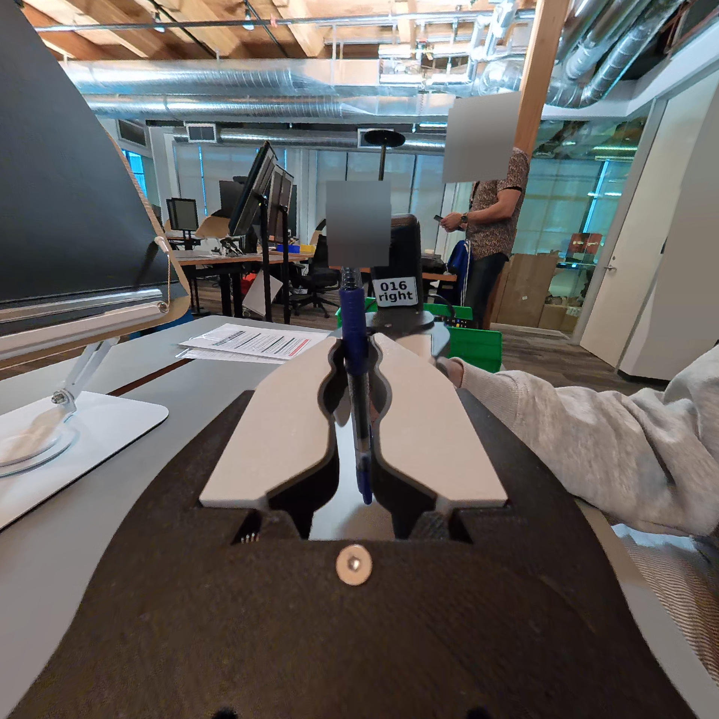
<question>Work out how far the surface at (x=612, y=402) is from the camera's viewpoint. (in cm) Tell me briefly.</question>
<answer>That's 33 cm.</answer>
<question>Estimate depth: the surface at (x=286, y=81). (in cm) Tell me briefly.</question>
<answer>Around 404 cm.</answer>
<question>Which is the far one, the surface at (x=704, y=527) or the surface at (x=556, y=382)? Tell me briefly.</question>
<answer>The surface at (x=556, y=382) is the more distant one.</answer>
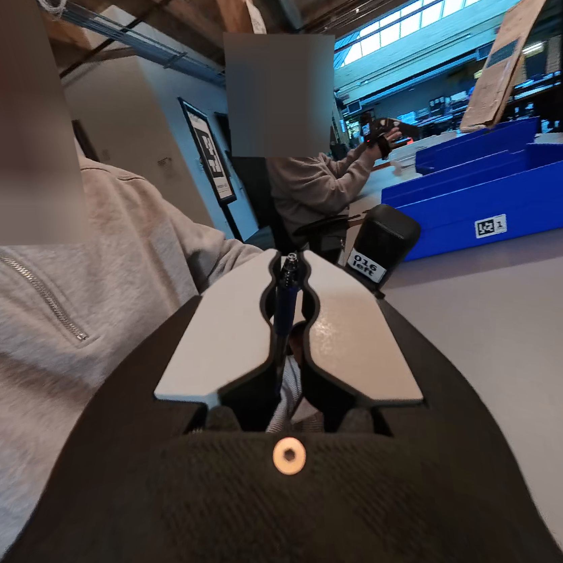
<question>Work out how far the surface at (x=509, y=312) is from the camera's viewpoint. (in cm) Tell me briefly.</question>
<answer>That's 29 cm.</answer>
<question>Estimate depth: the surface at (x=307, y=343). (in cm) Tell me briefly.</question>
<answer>Around 8 cm.</answer>
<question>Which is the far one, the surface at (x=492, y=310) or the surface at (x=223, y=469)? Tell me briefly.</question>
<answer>The surface at (x=492, y=310) is the more distant one.</answer>
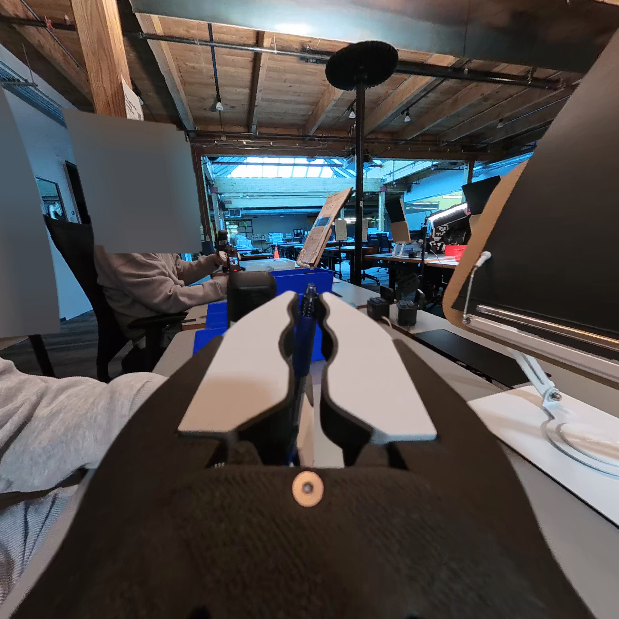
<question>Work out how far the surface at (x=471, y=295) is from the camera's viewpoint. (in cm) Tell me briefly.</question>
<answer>That's 34 cm.</answer>
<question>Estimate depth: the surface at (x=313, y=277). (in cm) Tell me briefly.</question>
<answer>Around 105 cm.</answer>
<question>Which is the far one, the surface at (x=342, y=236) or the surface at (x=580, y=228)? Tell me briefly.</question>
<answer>The surface at (x=342, y=236) is the more distant one.</answer>
